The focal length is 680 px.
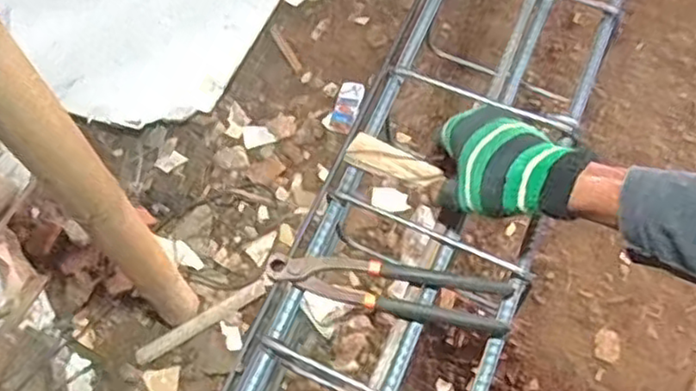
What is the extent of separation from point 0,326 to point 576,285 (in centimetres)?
117.6

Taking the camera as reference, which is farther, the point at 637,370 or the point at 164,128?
the point at 164,128

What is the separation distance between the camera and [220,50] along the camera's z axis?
1612 millimetres

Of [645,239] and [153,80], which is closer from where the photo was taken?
[645,239]

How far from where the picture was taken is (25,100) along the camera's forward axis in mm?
714

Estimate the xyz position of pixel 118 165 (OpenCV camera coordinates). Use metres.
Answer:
(-0.531, -0.069, 1.575)

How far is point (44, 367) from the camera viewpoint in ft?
4.505

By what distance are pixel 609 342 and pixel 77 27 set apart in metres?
1.429

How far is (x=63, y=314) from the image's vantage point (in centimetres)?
143.1

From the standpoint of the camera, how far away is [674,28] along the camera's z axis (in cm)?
157.8

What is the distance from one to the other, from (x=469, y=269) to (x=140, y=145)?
31.50 inches

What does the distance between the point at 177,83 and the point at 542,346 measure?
987 millimetres

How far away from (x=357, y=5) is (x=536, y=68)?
46.2cm

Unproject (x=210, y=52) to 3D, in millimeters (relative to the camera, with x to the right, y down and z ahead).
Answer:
(-326, -340, 1612)

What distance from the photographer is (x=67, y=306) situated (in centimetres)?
143.7

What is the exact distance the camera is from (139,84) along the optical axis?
1.591 metres

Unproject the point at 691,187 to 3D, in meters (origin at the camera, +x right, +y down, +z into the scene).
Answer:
(0.241, -0.006, 0.477)

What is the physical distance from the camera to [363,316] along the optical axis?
1.357 m

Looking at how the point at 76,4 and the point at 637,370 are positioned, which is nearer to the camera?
the point at 637,370

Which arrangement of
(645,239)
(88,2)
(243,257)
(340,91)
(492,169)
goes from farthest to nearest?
(88,2)
(340,91)
(243,257)
(492,169)
(645,239)

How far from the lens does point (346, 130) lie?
155.9 centimetres

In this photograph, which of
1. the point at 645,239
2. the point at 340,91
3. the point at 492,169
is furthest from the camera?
the point at 340,91

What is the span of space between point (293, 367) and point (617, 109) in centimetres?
89.6
